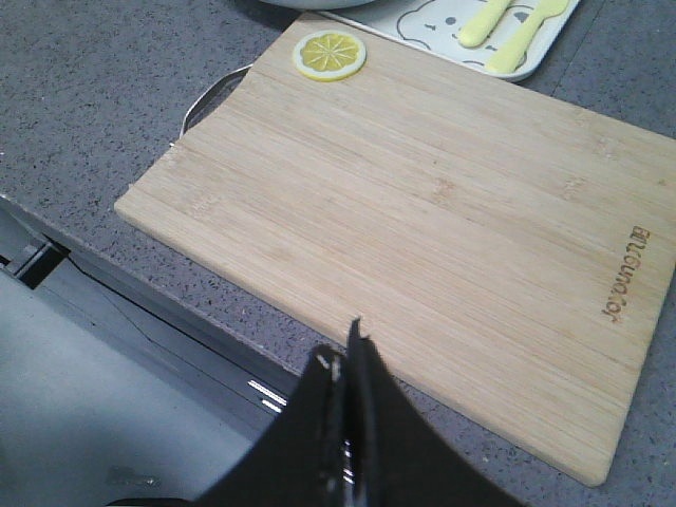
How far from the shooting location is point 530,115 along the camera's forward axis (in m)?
0.377

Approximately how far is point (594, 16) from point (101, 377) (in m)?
1.161

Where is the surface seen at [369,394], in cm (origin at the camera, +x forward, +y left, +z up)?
(8.9, -0.6, -2.6)

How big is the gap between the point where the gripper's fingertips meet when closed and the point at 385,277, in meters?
0.201

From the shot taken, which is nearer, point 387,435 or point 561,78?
point 387,435

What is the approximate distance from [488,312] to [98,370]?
1.122 meters

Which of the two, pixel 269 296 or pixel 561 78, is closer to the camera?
pixel 269 296

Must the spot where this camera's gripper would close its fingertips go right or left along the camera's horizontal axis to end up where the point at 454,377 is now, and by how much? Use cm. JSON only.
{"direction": "right", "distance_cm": 6.2}

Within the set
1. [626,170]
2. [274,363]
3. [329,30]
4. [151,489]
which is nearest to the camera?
[274,363]

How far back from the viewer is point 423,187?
348 mm

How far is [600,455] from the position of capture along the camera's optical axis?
25.9 cm

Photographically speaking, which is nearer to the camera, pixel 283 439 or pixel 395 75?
pixel 283 439

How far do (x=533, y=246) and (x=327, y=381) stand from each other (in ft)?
0.851

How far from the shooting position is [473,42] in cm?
43.4

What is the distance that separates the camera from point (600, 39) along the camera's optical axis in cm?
44.3

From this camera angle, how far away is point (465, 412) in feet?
0.919

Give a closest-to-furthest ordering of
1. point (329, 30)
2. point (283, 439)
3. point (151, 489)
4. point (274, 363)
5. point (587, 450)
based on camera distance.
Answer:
point (283, 439)
point (587, 450)
point (274, 363)
point (329, 30)
point (151, 489)

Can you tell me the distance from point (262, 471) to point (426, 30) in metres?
0.447

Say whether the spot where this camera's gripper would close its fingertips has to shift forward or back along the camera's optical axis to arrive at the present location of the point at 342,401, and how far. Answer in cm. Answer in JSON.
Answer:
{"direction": "back", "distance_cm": 2.6}

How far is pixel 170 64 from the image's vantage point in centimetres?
44.4

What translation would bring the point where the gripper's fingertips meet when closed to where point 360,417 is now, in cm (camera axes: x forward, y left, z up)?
(-3.2, -0.1, 0.3)

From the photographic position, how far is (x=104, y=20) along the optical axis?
478 mm

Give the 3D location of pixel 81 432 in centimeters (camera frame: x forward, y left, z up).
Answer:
(112.6, 54.3, -41.0)

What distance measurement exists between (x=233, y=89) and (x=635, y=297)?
0.321 meters

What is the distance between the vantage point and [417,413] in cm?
8.3

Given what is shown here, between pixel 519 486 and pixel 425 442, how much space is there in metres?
0.230

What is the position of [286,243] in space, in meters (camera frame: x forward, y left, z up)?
(0.331, 0.031, -0.001)
